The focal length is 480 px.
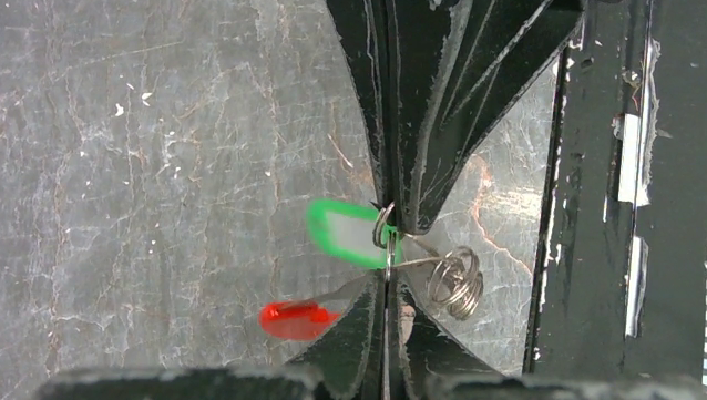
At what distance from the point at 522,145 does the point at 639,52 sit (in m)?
0.12

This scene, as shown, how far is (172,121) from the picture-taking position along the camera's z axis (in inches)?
15.97

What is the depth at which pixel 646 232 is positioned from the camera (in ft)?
1.08

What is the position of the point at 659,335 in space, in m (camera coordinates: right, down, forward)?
(0.213, 0.094, 0.310)

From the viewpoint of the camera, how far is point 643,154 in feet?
1.12

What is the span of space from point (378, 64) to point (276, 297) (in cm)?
27.7

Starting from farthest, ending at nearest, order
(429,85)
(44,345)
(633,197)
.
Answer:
(44,345) > (633,197) > (429,85)

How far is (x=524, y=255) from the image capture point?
34.0 cm

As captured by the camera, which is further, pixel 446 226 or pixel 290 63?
pixel 290 63

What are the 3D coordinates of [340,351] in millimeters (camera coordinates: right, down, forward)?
(-2, 27, 85)

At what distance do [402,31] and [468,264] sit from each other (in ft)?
0.88

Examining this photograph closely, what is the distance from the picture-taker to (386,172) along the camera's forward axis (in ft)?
0.43

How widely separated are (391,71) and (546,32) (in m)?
0.05

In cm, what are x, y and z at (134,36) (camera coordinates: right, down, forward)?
(-18.6, -14.0, 43.0)

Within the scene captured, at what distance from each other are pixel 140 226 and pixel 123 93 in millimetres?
116

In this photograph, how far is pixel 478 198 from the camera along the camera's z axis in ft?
1.17

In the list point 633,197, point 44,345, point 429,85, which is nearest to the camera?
point 429,85

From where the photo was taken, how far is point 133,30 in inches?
16.99

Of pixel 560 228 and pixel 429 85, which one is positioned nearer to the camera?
pixel 429 85

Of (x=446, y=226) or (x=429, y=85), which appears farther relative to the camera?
(x=446, y=226)

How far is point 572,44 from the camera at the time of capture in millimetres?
373

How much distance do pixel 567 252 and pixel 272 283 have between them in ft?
0.72

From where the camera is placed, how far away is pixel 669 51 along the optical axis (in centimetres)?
35.8
